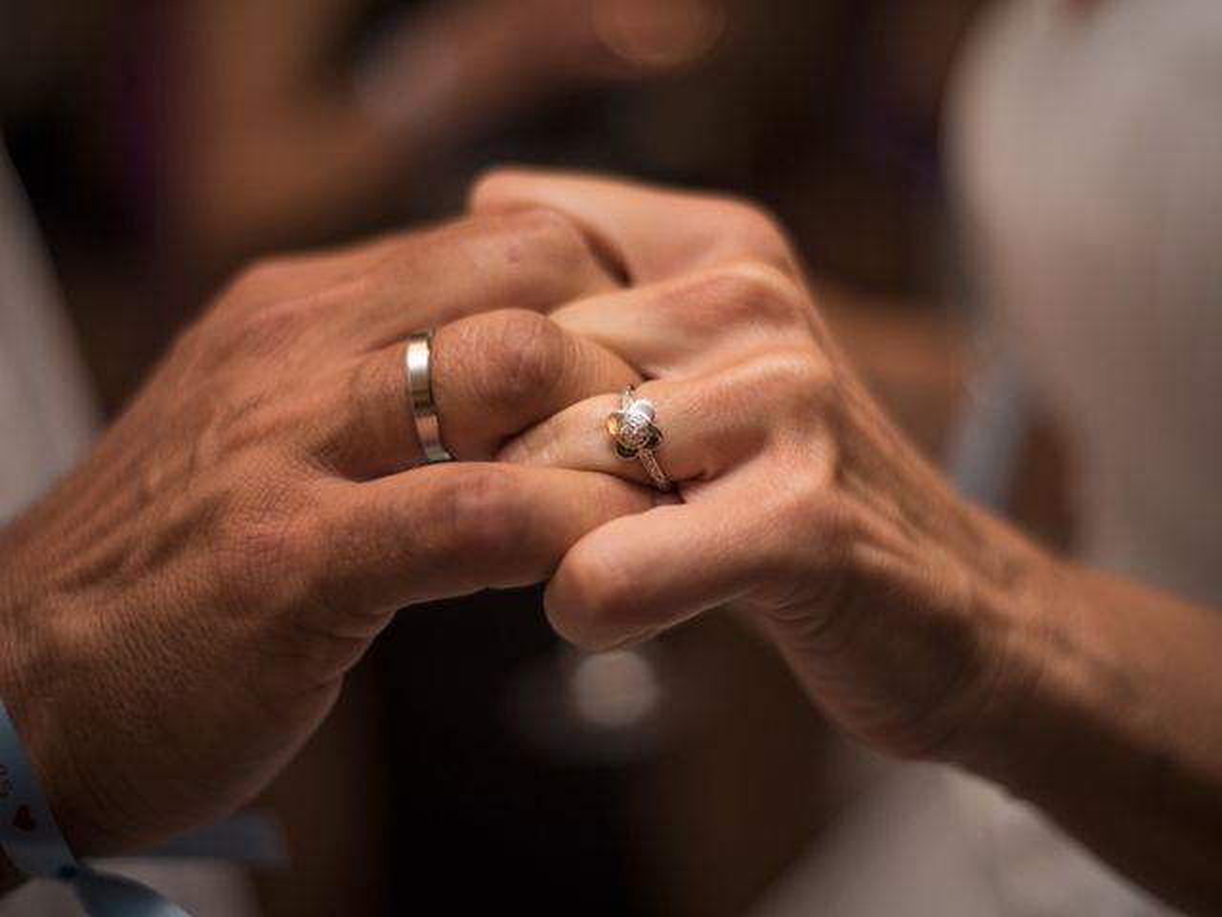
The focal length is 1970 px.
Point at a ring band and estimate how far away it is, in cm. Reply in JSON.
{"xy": [424, 396], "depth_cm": 31.6}
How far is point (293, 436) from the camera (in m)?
0.319
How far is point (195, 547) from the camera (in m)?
0.321
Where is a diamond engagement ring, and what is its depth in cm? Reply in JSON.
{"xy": [638, 434], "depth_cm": 31.8}
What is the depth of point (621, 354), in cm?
33.9
